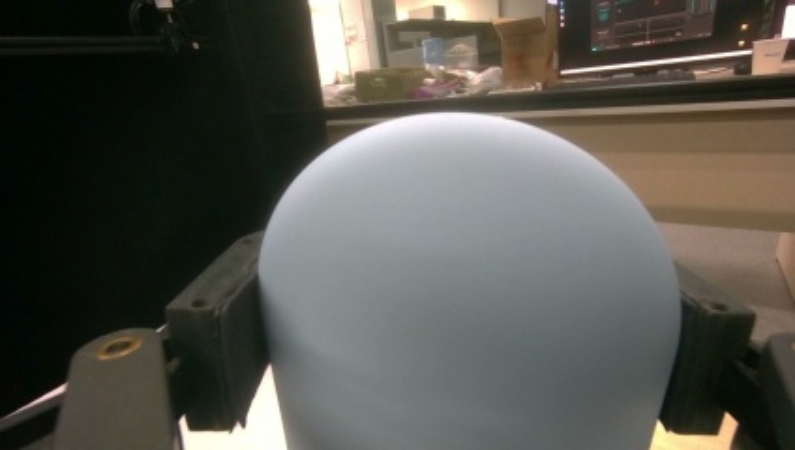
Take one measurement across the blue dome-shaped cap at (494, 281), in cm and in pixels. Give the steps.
Actual span ≈ 7.5 cm
Edge pixels: (261, 281), (677, 281)
Span in pixels = 677 - 261 = 416 px
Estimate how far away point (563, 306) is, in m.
0.06
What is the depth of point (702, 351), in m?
0.07
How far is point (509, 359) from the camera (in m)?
0.06
